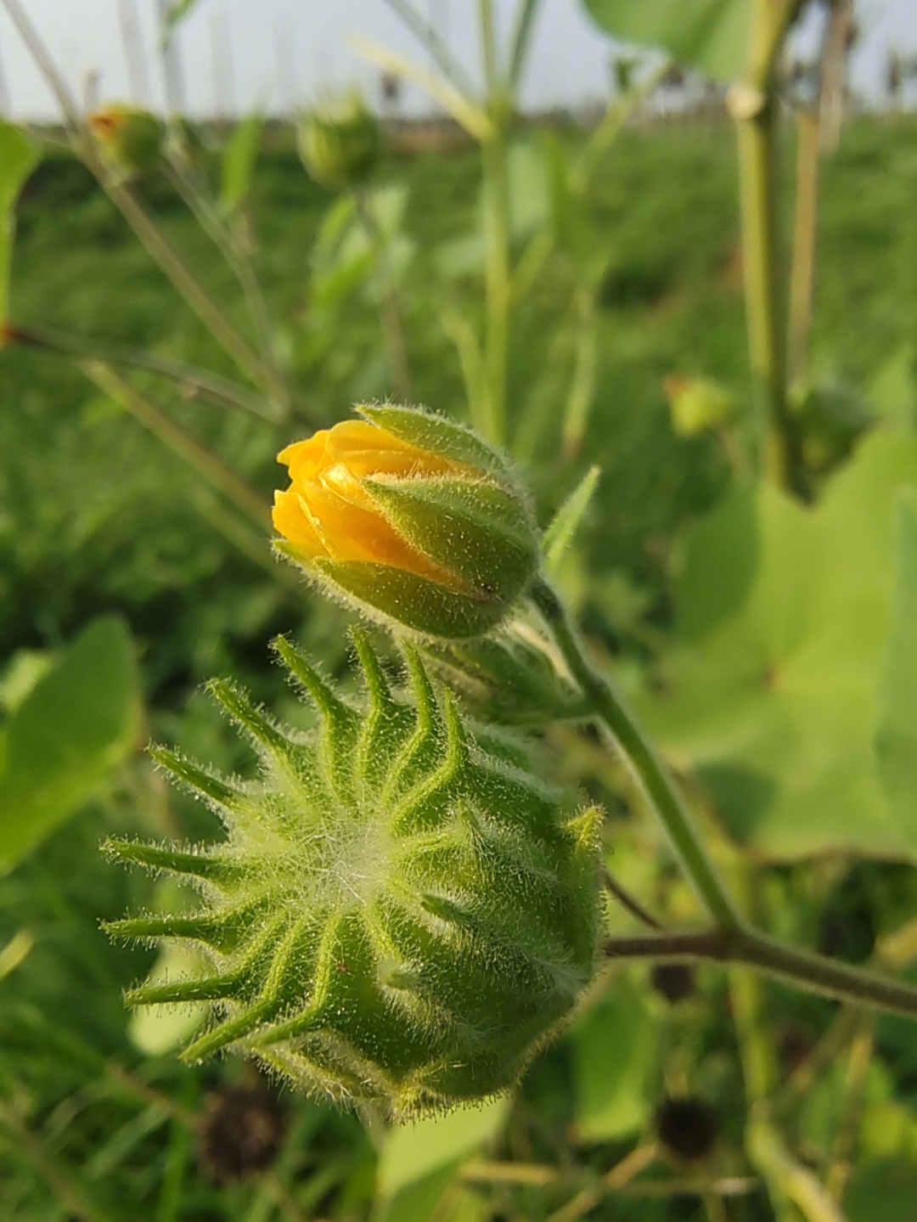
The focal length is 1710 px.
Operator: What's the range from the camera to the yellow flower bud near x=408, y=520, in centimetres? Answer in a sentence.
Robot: Measured from the camera, the yellow flower bud near x=408, y=520 is 8.0 cm away.
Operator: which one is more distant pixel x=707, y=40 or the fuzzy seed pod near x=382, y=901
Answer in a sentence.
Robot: Out of pixel x=707, y=40 and the fuzzy seed pod near x=382, y=901, the one further from the camera is pixel x=707, y=40.
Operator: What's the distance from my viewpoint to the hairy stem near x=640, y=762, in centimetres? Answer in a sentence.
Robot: From the viewpoint of this photo, the hairy stem near x=640, y=762 is 8.6 cm away.
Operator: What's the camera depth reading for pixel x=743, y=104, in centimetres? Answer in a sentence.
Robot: From the viewpoint of this photo, pixel x=743, y=104 is 12.3 cm away.
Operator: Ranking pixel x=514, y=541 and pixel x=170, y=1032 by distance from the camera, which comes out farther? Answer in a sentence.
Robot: Between pixel x=514, y=541 and pixel x=170, y=1032, the object deeper in the scene is pixel x=170, y=1032.
